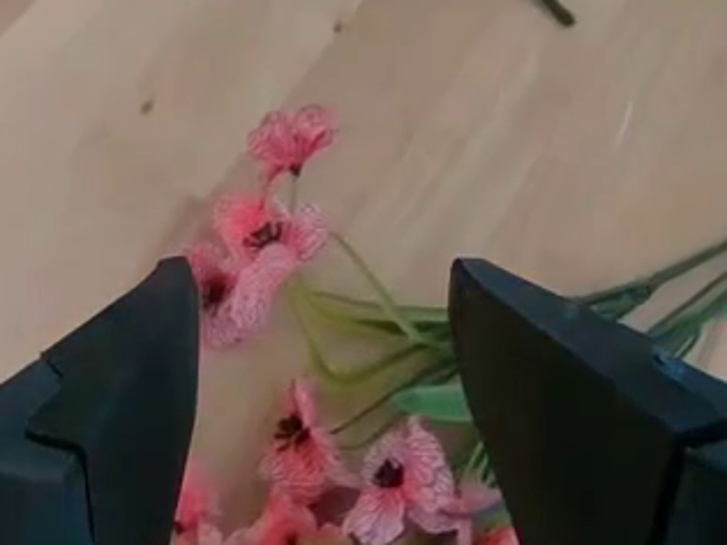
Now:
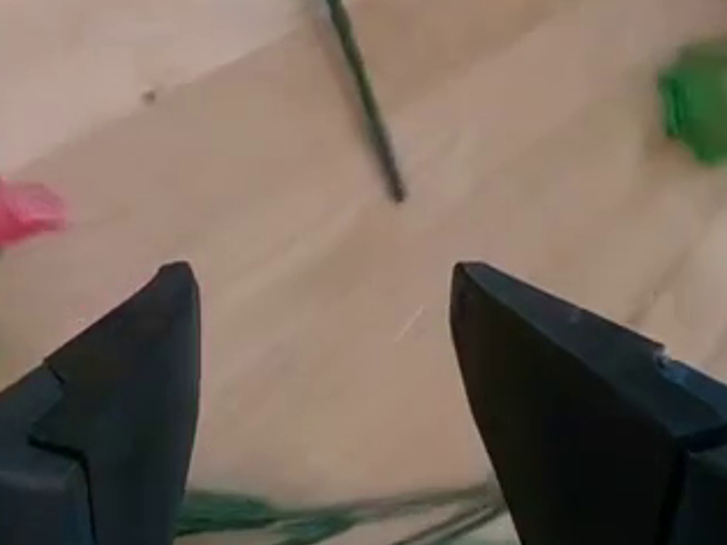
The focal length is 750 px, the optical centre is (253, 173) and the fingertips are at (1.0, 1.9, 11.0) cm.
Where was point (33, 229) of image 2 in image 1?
[316, 143]
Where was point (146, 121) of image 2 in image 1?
[345, 44]
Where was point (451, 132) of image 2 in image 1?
out of view
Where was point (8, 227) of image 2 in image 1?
[299, 148]
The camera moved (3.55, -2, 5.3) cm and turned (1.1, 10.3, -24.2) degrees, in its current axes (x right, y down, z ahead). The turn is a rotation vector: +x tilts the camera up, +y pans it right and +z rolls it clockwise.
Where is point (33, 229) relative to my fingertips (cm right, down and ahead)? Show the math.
Same point in image 1: (316, 143)
Lens distortion: small
With the camera's turn undone = (316, 143) rotated by (-1.1, -10.3, 24.2) degrees = (189, 157)
Parallax in x = 189 − 33 = 156 px
Pixels from centre = 189 − 253 = -64 px
Depth = (focal length × move right − pixels from centre × move ahead) / parallax = (750 × 3.55 − (-64) × 5.3) / 156 = (2662.5 − (-339.2)) / 156 = 3001.7 / 156 = 19.2 cm
Right of the camera = (x − centre x) × depth / focal length = (33 − 253) × 19.2 / 750 = -5.6 cm
Down from the camera = (y − centre y) × depth / focal length = (229 − 173) × 19.2 / 750 = 1.4 cm
From the fingertips = (right, down, depth) − fingertips = (-5.6, 1.4, 19.2) − (1.0, 1.9, 11.0) = (-6.6, -0.5, 8.2) cm
Between the fingers? no
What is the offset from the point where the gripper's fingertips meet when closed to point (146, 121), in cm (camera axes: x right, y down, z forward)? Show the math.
Same point in image 1: (345, 44)
Lens distortion: small
With the camera's turn undone = (345, 44) rotated by (-1.1, -10.3, 24.2) degrees = (255, 80)
Parallax in x = 255 − 146 = 109 px
Pixels from centre = 255 − 253 = 2 px
Depth = (focal length × move right − pixels from centre × move ahead) / parallax = (750 × 3.55 − 2 × 5.3) / 109 = (2662.5 − 10.6) / 109 = 2651.9 / 109 = 24.3 cm
Right of the camera = (x − centre x) × depth / focal length = (146 − 253) × 24.3 / 750 = -3.5 cm
Down from the camera = (y − centre y) × depth / focal length = (121 − 173) × 24.3 / 750 = -1.7 cm
From the fingertips = (right, down, depth) − fingertips = (-3.5, -1.7, 24.3) − (1.0, 1.9, 11.0) = (-4.5, -3.6, 13.3) cm
Between the fingers? no
